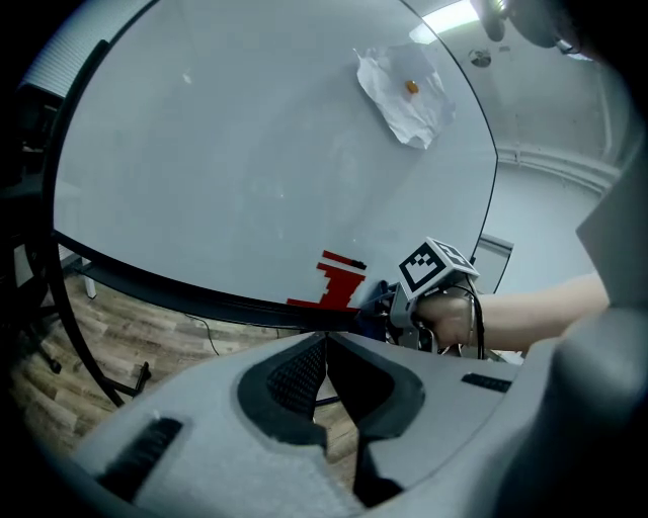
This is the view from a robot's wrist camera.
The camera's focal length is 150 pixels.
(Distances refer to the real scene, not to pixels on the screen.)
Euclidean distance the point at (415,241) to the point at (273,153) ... 318 mm
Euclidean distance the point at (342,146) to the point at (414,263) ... 190 mm
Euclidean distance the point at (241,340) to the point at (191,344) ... 362 mm
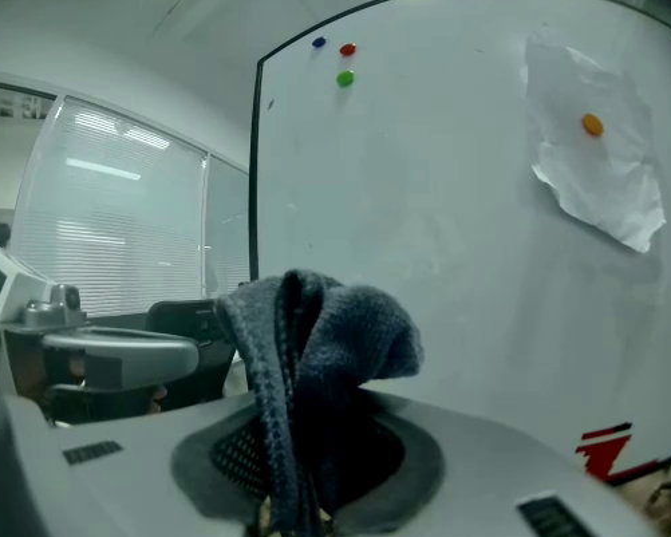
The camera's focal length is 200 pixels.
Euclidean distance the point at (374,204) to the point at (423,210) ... 60 mm
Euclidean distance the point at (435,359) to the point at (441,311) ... 55 mm
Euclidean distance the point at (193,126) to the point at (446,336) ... 2197 mm
